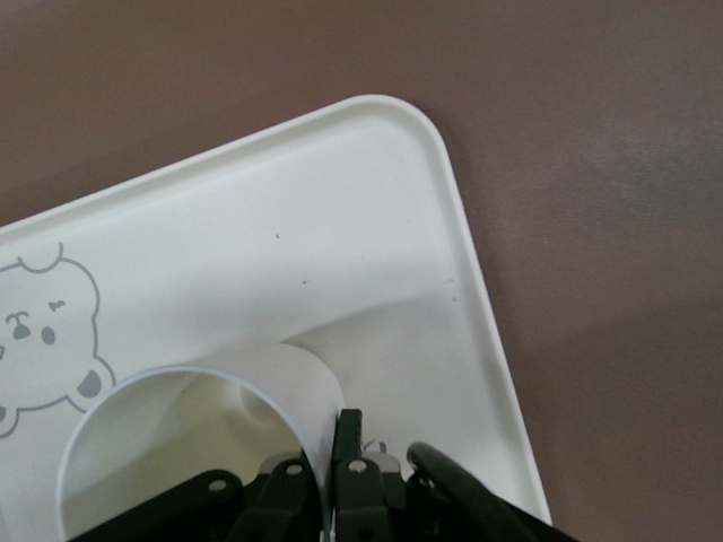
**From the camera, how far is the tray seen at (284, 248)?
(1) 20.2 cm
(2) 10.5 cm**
1

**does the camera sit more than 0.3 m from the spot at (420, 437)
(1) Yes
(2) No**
2

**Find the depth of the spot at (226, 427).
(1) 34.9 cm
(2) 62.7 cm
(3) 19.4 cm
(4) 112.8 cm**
3

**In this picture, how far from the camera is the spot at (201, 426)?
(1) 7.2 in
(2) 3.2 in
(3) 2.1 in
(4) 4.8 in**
1

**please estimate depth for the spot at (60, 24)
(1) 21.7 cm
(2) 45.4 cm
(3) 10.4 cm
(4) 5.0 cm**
1

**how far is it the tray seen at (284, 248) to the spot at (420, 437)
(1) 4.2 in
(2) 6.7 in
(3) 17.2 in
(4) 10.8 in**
1

